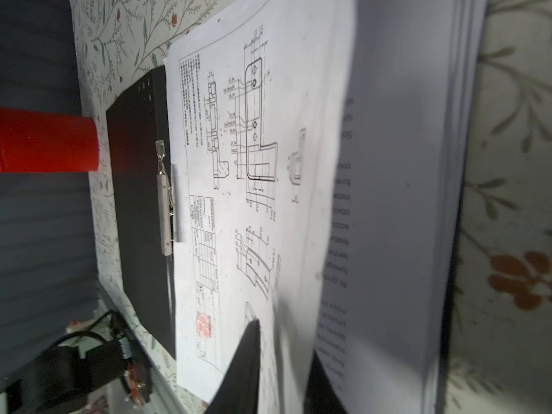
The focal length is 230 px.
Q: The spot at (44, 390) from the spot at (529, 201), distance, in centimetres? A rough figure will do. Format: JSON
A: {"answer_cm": 53}
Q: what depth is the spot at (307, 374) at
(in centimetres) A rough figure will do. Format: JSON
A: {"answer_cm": 7}
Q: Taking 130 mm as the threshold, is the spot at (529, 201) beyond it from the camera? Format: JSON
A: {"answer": false}
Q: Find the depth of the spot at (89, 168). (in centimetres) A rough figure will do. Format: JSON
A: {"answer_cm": 48}
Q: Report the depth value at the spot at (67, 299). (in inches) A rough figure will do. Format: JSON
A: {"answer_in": 24}
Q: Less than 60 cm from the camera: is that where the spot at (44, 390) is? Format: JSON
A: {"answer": true}
